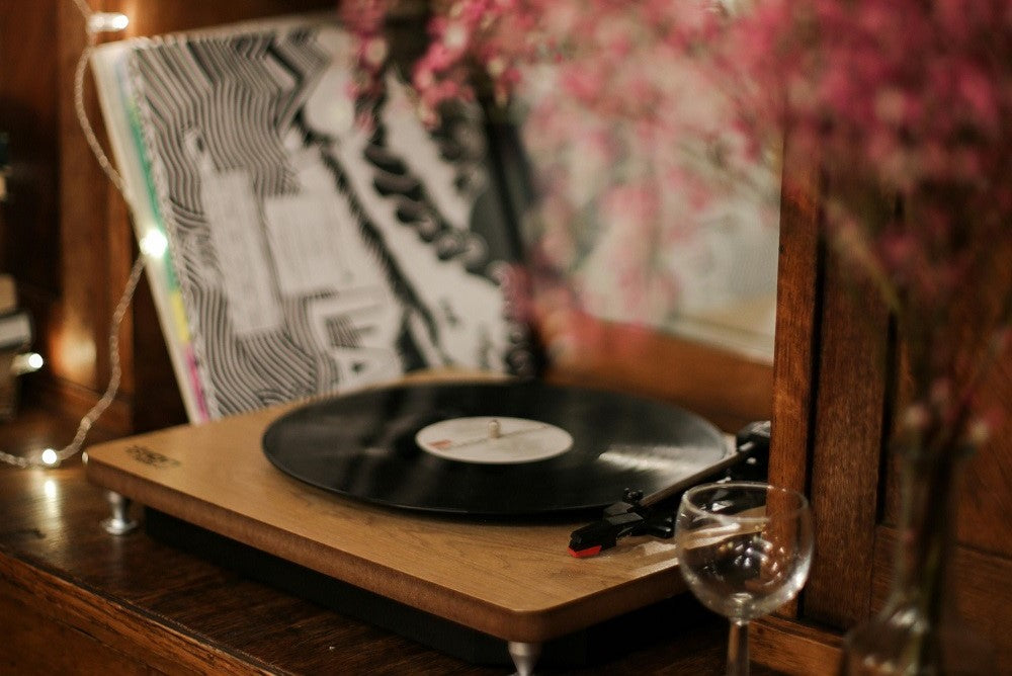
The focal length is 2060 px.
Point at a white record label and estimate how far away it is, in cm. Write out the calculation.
Pixel: (494, 440)
Edge pixels: (415, 438), (571, 440)
Size in the image = sqrt((571 - 415)^2 + (440 - 438)^2) = 156 px
Real size: about 9.8 cm
Depth = focal length * real size / size in the image = 2060 * 9.8 / 156 = 129.4 cm
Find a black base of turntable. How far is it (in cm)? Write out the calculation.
Pixel: (424, 621)
Edge pixels: (149, 532), (707, 621)
Size in the image = sqrt((707 - 149)^2 + (621 - 532)^2) = 565 px
Real size: about 31.4 cm
Depth = focal length * real size / size in the image = 2060 * 31.4 / 565 = 114.5 cm
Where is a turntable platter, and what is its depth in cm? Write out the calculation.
Pixel: (493, 445)
Edge pixels: (262, 441), (728, 449)
Size in the image = sqrt((728 - 262)^2 + (449 - 441)^2) = 466 px
Real size: about 28.8 cm
Depth = focal length * real size / size in the image = 2060 * 28.8 / 466 = 127.3 cm
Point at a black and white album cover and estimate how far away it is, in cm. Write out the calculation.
Pixel: (305, 218)
Edge pixels: (95, 54), (523, 372)
Size in the image = sqrt((523 - 95)^2 + (372 - 54)^2) = 533 px
Real size: about 40.2 cm
Depth = focal length * real size / size in the image = 2060 * 40.2 / 533 = 155.4 cm
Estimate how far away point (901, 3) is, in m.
0.839
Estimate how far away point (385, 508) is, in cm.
120.1
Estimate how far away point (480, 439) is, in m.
1.296
